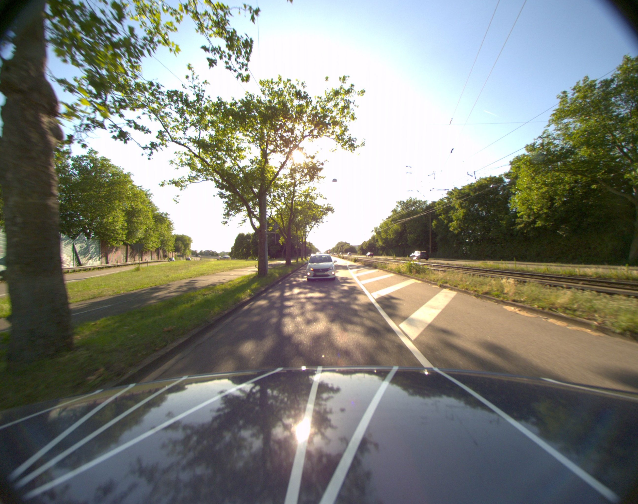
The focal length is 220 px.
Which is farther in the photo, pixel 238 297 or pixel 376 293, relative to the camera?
pixel 376 293

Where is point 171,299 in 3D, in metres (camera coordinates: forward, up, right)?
(9.50, -1.90, -6.29)

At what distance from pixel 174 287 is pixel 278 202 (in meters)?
11.3

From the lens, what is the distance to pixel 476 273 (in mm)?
16701

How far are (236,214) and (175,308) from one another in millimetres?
17665

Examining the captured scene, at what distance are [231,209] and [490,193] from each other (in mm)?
39885

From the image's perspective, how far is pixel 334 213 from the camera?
157 ft

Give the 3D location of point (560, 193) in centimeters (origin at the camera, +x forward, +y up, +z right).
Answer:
(2377, 643, 2545)

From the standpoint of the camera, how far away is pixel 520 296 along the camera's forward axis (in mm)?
6447

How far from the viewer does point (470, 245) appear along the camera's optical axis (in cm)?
4140

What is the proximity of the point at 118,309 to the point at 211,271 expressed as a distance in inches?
600

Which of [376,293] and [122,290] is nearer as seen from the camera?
[376,293]

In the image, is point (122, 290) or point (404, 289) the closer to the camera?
point (404, 289)

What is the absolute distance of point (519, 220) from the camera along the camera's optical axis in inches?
1154

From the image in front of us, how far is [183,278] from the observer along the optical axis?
15753mm

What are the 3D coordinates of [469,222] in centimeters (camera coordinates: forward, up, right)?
(3788, 546, 2528)

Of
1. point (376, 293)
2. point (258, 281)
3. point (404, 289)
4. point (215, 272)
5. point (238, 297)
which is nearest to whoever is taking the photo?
point (238, 297)

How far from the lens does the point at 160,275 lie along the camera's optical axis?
775 inches

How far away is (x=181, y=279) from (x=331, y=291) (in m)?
11.6

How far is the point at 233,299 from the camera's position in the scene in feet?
24.4

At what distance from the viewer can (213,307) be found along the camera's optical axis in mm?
6314

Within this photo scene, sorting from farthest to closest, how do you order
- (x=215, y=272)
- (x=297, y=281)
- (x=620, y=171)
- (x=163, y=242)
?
(x=163, y=242) → (x=620, y=171) → (x=215, y=272) → (x=297, y=281)

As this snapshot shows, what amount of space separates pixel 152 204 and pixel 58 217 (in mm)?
25416
